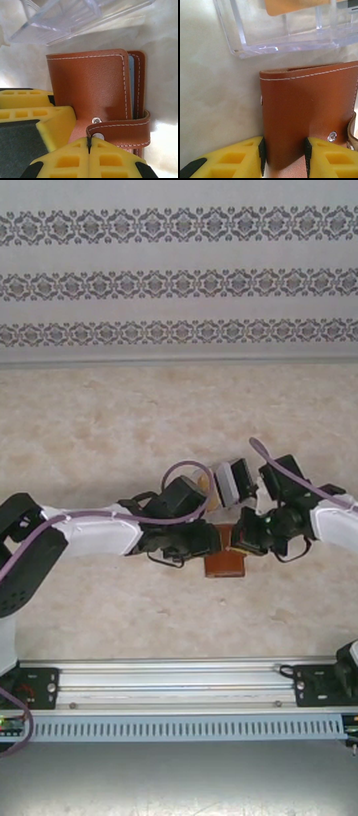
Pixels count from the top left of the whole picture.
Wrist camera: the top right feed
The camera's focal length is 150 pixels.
The planar move that aligns the end effector with the card holder near (309, 107) is 1.4 centimetres right and 2.6 centimetres up.
